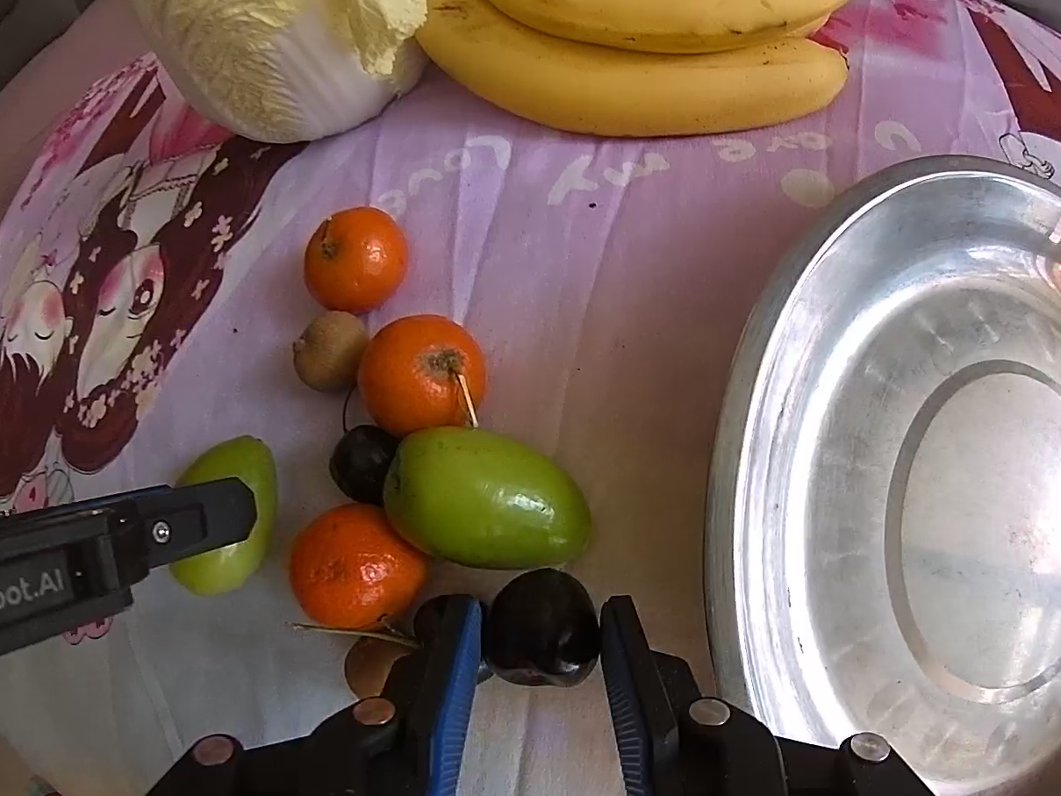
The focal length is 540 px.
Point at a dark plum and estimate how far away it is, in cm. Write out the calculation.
Pixel: (544, 627)
Opposite edges: (540, 686), (543, 569)
Size in pixels = sqrt((543 - 540)**2 + (686 - 569)**2) = 117 px
Real size ~ 2.9 cm
Depth = focal length * real size / size in pixels = 540 * 2.9 / 117 = 13.4 cm
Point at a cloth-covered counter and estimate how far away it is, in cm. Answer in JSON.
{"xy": [612, 218], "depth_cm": 16.6}
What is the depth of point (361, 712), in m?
0.077
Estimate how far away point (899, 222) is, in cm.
12.2
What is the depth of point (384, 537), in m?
0.143
